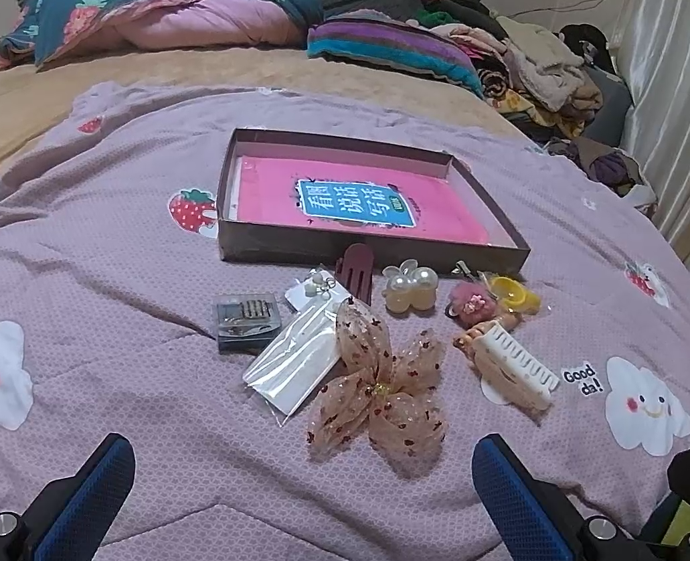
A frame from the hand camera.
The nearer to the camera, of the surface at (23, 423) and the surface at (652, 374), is the surface at (23, 423).
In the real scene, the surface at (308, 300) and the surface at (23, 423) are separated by twenty-two centimetres, point to point.
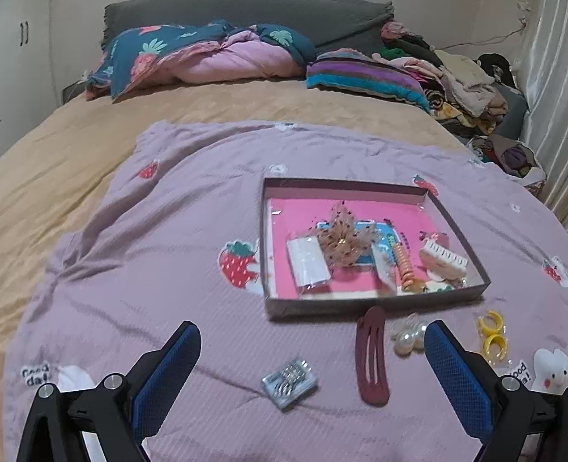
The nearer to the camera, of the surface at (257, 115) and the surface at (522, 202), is the surface at (522, 202).
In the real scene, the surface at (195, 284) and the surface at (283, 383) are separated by sixteen centimetres, point to point.
